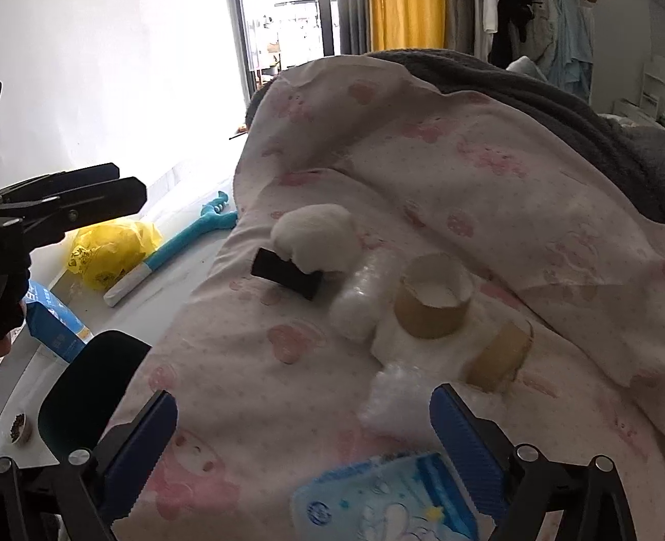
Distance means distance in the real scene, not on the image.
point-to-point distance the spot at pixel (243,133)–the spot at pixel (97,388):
77 in.
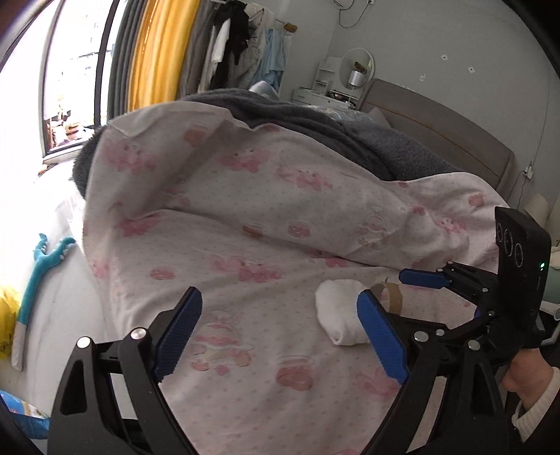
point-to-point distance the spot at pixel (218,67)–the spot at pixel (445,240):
68 in.
